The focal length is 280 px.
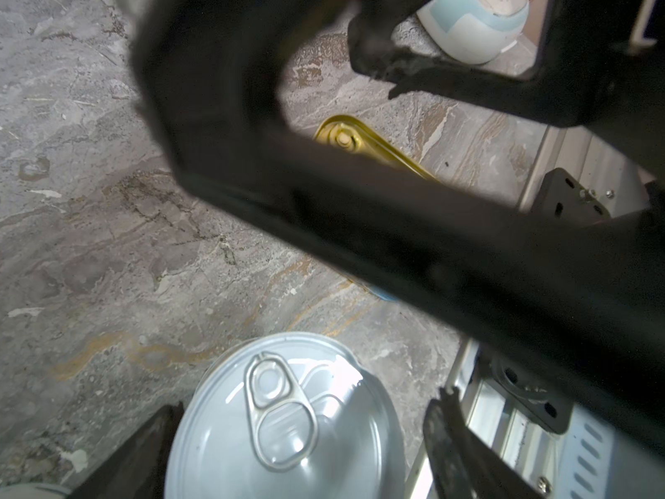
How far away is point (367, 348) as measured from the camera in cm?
17.0

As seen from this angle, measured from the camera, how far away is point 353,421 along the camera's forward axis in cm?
9.7

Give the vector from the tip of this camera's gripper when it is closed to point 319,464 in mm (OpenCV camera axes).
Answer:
(7, 12, -2)

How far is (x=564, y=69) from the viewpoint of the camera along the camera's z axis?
96mm

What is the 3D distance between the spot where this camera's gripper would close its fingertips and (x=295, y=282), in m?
0.080

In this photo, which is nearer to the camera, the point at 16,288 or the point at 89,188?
the point at 16,288

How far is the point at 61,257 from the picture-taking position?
121mm

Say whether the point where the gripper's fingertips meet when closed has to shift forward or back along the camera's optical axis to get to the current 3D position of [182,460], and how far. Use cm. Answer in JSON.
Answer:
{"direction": "back", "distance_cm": 1.8}

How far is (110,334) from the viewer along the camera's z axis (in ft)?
0.398

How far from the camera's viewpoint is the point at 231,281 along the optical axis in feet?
0.490

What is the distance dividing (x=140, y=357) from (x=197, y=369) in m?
0.027

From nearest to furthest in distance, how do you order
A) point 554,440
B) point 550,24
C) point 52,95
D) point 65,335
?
point 550,24
point 65,335
point 52,95
point 554,440

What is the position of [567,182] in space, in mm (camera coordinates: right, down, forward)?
(205, -55, 276)

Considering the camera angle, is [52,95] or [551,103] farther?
[52,95]

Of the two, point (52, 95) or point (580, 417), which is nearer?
point (52, 95)

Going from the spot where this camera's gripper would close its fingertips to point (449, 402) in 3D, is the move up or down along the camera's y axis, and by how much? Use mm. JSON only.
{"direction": "down", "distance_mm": 36}

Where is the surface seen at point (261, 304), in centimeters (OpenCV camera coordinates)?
(-4.1, 2.9, 15.2)

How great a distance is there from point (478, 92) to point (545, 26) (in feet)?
0.069

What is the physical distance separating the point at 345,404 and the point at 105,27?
236 mm

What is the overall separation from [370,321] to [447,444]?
0.092m

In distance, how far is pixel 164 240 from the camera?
14.1 cm

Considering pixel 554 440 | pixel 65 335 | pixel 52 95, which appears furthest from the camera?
pixel 554 440

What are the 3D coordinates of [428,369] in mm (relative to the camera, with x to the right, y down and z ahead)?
(59, 71, 182)

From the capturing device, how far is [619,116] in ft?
0.290

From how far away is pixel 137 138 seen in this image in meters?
0.149

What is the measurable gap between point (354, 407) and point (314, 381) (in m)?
0.017

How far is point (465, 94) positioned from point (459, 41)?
20.5 cm
